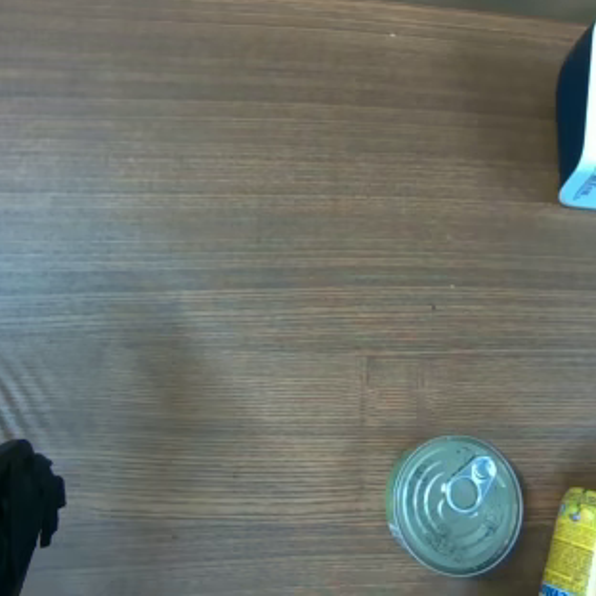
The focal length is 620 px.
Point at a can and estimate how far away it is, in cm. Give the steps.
Pixel: (455, 507)
Edge pixels: (386, 506), (522, 506)
Size in pixels = 522 - 386 = 136 px
Actual size ~ 7.9 cm
Distance = focal length * actual size / size in pixels = 620 * 7.9 / 136 = 36.0 cm
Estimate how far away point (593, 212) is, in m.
0.457
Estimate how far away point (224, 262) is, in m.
0.409
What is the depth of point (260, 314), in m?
0.402
